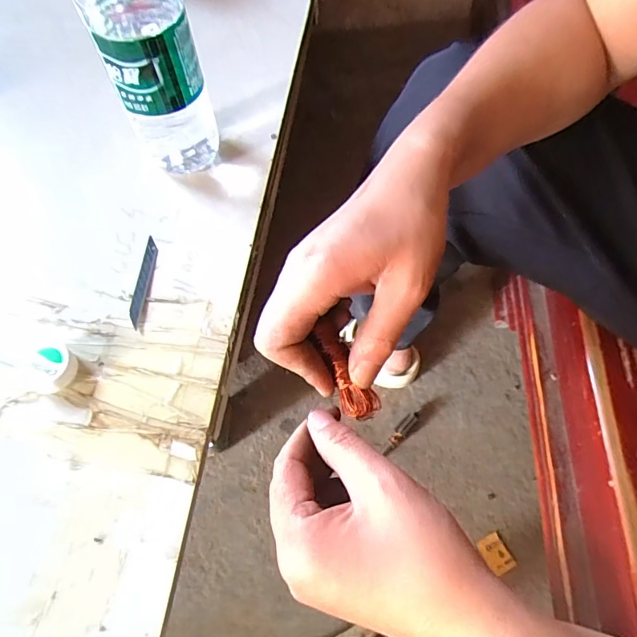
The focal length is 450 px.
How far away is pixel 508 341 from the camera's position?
0.813 meters

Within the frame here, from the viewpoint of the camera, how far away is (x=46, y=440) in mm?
283

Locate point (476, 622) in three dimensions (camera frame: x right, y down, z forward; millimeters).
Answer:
(60, 115, 170)

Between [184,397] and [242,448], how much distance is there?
0.446 metres

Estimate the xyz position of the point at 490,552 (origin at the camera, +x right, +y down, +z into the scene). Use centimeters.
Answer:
(25.2, 34.3, 65.9)

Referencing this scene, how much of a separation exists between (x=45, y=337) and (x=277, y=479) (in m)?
0.205

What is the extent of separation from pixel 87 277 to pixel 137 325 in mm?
59

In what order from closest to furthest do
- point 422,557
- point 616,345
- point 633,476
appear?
point 422,557 < point 633,476 < point 616,345

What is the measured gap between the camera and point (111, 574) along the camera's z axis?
25.2 cm

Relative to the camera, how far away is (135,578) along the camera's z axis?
0.823 ft

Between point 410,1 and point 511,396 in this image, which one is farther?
point 410,1

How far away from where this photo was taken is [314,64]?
1054 mm

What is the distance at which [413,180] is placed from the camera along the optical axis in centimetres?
22.9

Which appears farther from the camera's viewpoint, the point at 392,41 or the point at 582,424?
the point at 392,41

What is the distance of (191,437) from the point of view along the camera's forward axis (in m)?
0.284

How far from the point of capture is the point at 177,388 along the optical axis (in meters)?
0.299

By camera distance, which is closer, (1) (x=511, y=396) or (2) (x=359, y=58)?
(1) (x=511, y=396)

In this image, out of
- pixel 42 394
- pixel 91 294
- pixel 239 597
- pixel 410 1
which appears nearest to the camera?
pixel 42 394

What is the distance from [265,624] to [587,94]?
696mm

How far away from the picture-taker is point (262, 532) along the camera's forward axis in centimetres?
66.2

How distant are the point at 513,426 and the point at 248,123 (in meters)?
0.615

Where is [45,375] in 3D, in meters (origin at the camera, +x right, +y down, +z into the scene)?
(-0.174, 0.037, 0.287)

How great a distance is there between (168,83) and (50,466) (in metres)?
0.261
